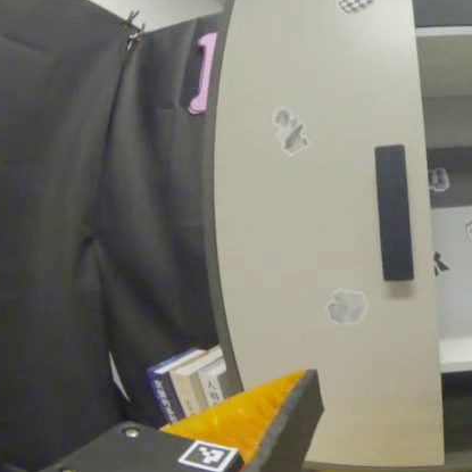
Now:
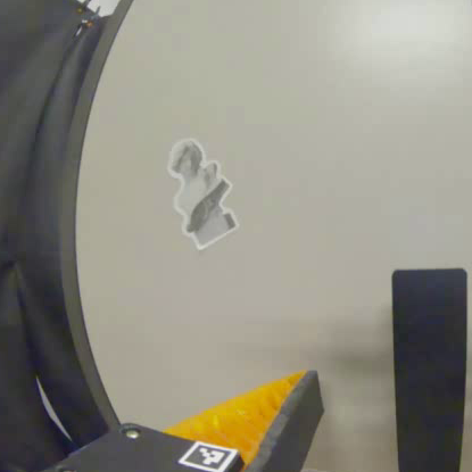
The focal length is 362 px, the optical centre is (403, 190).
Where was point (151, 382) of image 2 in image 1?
[256, 243]
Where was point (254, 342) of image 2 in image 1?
[318, 204]
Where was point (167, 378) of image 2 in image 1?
[267, 237]
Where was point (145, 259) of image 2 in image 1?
[260, 173]
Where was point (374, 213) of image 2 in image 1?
[373, 137]
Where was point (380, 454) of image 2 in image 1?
[382, 268]
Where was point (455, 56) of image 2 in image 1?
[408, 61]
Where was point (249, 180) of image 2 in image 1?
[315, 128]
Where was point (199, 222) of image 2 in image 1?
[291, 150]
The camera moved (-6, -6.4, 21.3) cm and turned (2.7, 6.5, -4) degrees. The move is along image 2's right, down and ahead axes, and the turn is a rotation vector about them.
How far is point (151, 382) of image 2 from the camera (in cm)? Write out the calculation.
Match in image 1: (256, 243)
Lens distortion: too large to triangulate
Depth by eye ≈ 16.0 cm
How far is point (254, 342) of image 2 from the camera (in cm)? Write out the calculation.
Match in image 1: (318, 204)
Lens distortion: too large to triangulate
Depth by eye ≈ 16.8 cm
